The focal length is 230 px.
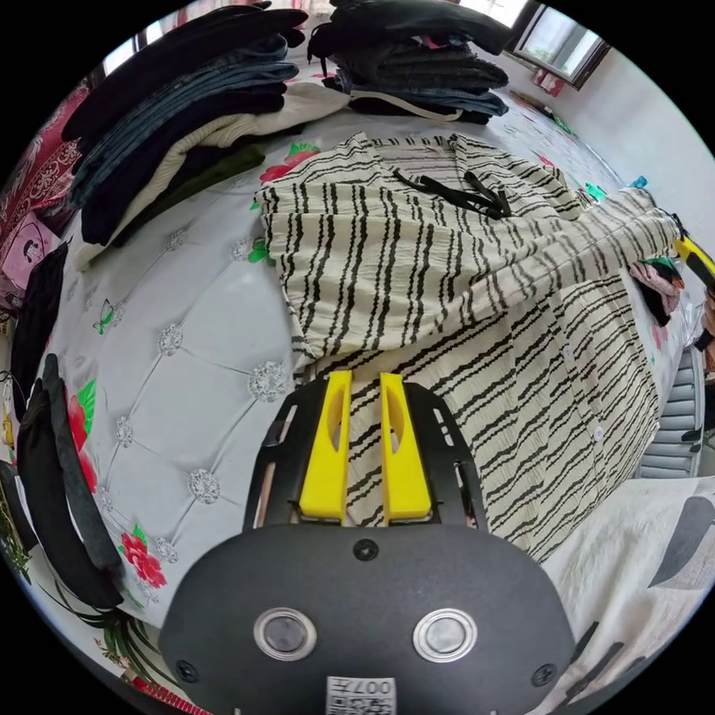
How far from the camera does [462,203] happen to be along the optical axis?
222 millimetres

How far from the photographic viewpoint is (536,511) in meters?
0.159

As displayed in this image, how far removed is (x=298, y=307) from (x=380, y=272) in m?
0.077

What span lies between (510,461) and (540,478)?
50 millimetres

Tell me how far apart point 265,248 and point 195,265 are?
88 millimetres

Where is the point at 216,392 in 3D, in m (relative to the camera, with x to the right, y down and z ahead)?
(-0.130, 0.029, 0.185)

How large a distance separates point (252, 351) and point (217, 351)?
3.8 centimetres

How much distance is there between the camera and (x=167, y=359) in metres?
0.188

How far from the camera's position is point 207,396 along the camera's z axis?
0.600 ft

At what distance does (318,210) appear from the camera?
0.636ft

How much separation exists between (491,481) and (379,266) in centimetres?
22.5

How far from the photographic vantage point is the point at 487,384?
0.191m

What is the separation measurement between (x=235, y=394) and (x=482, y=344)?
23.3 centimetres

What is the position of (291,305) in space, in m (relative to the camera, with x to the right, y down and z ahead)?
(-0.057, -0.046, 0.190)

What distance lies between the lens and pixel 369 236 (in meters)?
0.193

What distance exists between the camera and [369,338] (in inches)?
7.24

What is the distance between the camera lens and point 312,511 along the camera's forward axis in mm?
58

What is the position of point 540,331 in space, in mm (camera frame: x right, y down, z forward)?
(201, -32, 201)
